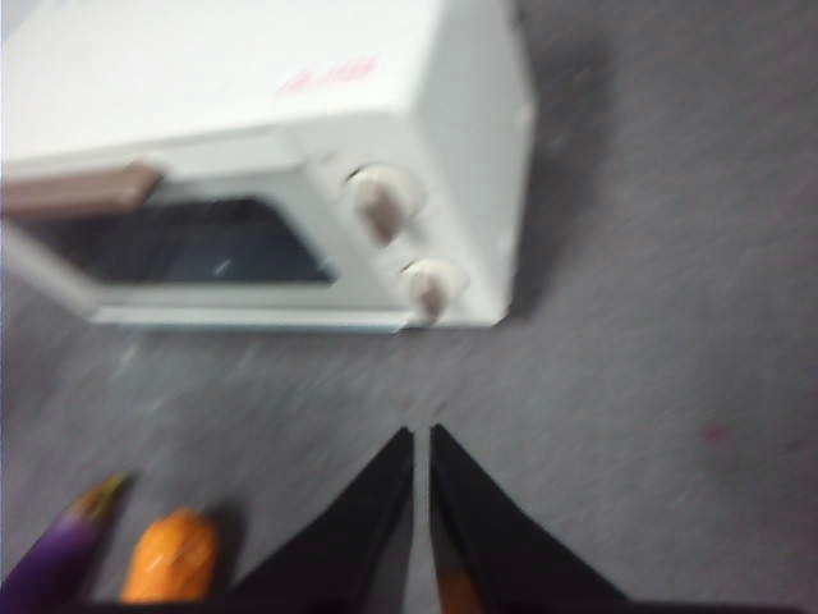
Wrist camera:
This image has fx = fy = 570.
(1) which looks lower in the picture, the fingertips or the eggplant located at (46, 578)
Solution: the eggplant located at (46, 578)
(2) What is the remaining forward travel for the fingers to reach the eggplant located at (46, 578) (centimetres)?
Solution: 17.8
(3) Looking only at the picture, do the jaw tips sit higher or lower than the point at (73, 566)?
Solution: higher
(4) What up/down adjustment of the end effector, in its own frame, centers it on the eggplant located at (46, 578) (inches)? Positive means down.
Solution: 8.9
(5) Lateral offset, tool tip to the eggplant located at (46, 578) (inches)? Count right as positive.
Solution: -9.5
